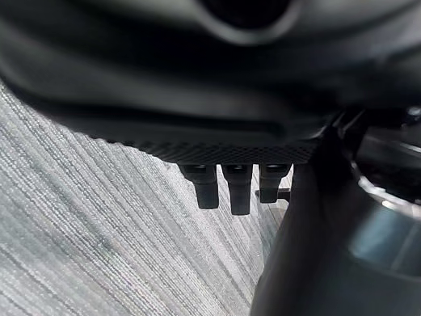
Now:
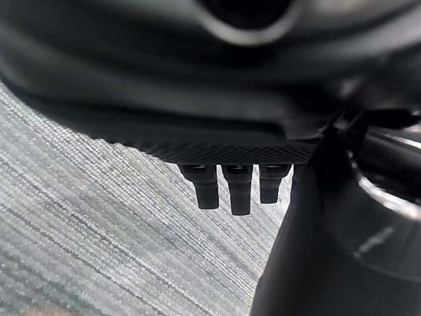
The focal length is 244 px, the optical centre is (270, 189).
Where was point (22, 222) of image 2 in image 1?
out of view
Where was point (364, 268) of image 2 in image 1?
on the gripper
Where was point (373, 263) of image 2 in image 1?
on the gripper
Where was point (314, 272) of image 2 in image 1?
on the gripper
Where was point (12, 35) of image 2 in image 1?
on the gripper
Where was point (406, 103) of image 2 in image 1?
on the gripper
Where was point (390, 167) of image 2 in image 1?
on the gripper
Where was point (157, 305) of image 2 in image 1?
out of view
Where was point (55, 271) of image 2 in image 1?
out of view
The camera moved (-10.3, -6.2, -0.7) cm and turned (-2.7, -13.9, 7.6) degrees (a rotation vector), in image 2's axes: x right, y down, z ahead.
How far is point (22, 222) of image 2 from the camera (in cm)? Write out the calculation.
Same point in image 1: out of view, so can't triangulate
Depth ~ 14.9 cm
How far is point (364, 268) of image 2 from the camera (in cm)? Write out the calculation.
Same point in image 1: it moves with the camera, so can't triangulate
Depth ~ 5.5 cm
